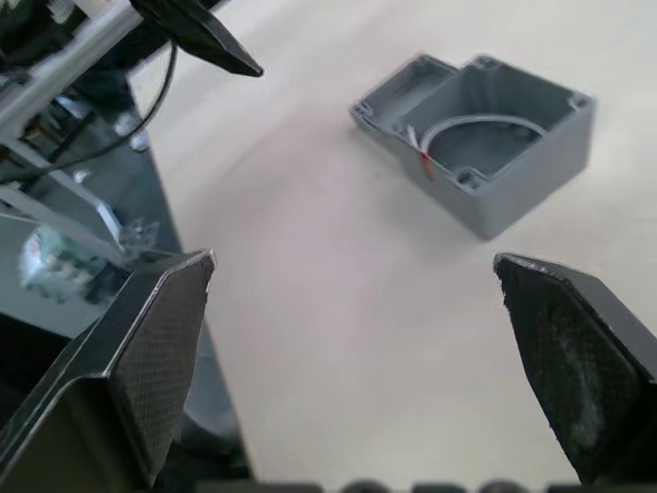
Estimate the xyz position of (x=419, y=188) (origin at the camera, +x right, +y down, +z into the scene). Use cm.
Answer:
(5.8, -3.5, 25.3)

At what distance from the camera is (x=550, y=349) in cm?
7.8

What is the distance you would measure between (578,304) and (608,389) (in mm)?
15

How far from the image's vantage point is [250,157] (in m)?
0.35

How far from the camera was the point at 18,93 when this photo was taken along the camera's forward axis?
989 millimetres

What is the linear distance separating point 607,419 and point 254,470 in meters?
0.19

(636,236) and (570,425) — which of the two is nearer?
(570,425)

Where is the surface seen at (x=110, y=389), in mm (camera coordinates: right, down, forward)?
(-32, 21, 58)

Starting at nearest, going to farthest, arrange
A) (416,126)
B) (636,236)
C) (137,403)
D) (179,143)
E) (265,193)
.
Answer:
1. (137,403)
2. (636,236)
3. (416,126)
4. (265,193)
5. (179,143)

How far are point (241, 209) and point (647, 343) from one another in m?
0.29

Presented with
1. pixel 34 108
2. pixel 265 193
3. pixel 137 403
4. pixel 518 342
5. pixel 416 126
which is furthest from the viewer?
pixel 34 108

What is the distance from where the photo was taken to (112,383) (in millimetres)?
58

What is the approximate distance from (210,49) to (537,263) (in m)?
0.24

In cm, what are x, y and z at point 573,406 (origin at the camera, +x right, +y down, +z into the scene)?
(4.4, 2.9, 7.1)

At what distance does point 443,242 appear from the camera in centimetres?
22.5

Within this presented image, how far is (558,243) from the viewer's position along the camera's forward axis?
0.645ft

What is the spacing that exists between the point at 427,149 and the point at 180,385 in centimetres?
20.7

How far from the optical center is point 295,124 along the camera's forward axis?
13.85 inches

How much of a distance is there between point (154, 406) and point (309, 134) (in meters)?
0.29

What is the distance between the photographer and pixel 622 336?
0.06 metres

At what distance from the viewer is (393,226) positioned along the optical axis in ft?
0.81

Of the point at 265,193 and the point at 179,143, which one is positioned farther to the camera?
the point at 179,143
